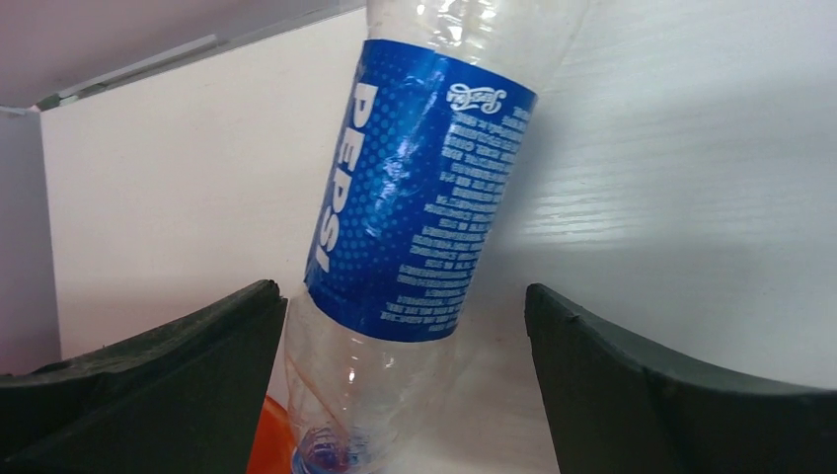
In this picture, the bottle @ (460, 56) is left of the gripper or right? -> right
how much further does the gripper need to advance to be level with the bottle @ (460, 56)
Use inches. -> That'd be 0.7 inches.
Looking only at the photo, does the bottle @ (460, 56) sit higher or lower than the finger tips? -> The bottle @ (460, 56) is higher in the photo.
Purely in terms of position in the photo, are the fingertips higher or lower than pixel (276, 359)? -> The fingertips are higher in the photo.
